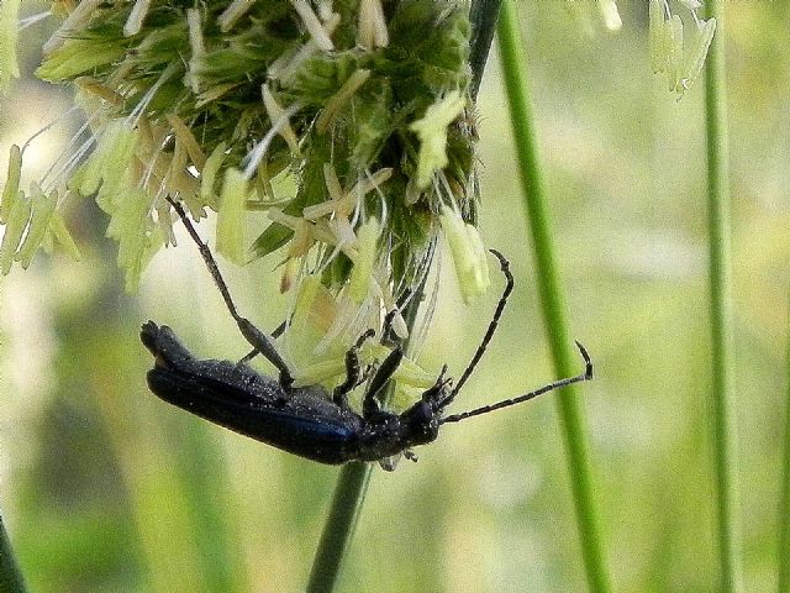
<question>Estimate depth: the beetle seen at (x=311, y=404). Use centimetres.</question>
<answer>The estimated depth of the beetle seen at (x=311, y=404) from the camera is 4.5 cm.</answer>
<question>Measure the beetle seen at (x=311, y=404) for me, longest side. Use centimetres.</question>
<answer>Judging from the image, the beetle seen at (x=311, y=404) is about 1.3 cm long.</answer>
